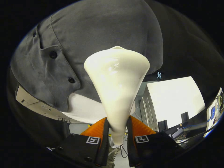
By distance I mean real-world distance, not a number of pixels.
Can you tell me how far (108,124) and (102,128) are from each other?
2.2 cm

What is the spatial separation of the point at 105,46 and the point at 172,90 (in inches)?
22.53

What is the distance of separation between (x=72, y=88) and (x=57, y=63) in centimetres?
7.7

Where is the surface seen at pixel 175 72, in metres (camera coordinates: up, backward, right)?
(0.193, -0.762, 0.843)

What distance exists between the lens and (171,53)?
2.089 ft

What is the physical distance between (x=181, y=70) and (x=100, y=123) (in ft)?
3.551

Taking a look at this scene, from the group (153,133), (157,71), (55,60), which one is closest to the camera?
(153,133)

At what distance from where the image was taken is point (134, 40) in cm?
11.9

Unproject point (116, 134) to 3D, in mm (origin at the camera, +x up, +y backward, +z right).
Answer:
(-108, -112, 5)

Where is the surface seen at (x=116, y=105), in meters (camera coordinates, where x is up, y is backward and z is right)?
(-0.037, -0.113, 0.007)

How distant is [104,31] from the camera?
0.314 ft

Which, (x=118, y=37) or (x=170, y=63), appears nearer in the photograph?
(x=118, y=37)

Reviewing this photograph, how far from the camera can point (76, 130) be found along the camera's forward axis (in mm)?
617

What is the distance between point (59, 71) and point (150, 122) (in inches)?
24.74

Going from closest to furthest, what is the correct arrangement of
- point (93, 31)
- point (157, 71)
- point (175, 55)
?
point (93, 31)
point (175, 55)
point (157, 71)

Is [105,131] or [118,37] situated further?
[118,37]

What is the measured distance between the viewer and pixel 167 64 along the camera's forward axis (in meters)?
0.784

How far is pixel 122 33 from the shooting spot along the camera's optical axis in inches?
3.99

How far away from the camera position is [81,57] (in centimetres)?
12.4

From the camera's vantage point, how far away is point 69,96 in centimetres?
20.1

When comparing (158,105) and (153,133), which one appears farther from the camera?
(158,105)

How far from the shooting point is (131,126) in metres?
0.093

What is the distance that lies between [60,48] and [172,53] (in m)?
1.015
